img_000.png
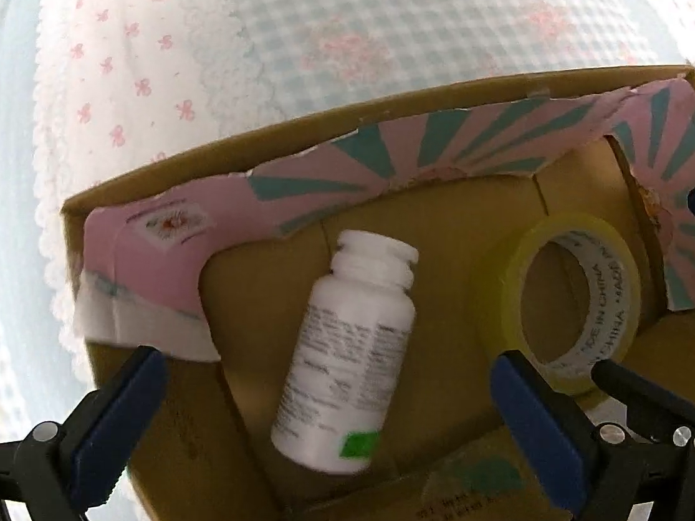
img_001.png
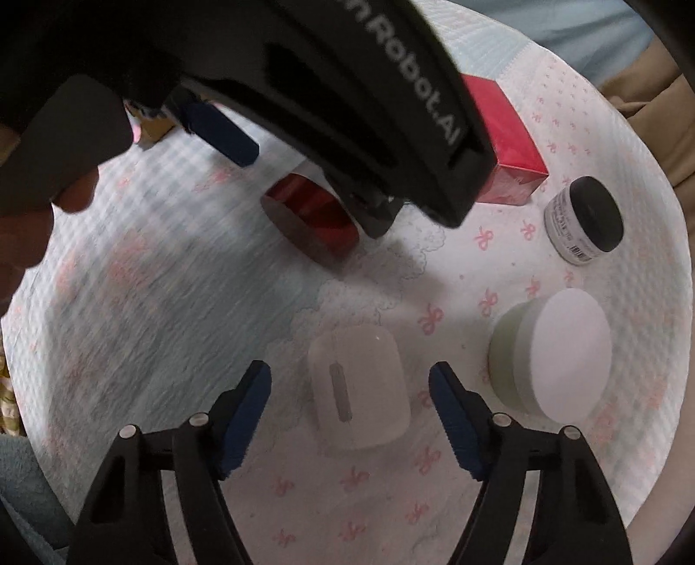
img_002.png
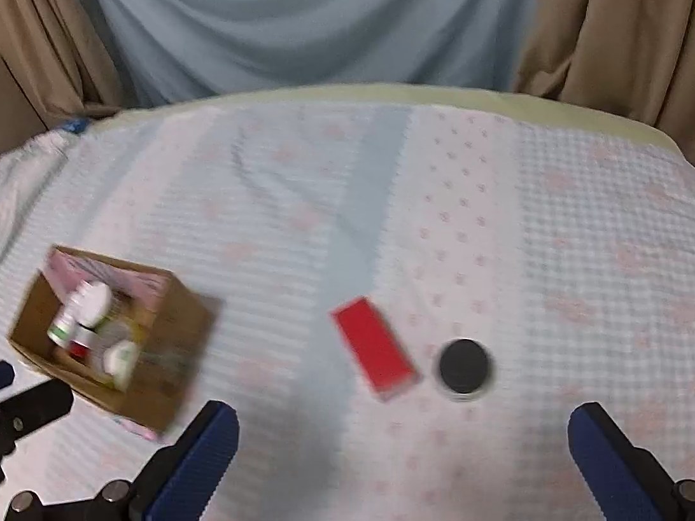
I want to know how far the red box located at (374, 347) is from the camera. about 377 millimetres
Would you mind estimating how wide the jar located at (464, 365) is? about 56 millimetres
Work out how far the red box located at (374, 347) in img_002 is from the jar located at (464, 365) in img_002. about 88 millimetres
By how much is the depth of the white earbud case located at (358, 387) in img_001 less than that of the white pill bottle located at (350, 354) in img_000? 45 millimetres
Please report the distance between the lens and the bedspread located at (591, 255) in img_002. about 445 millimetres
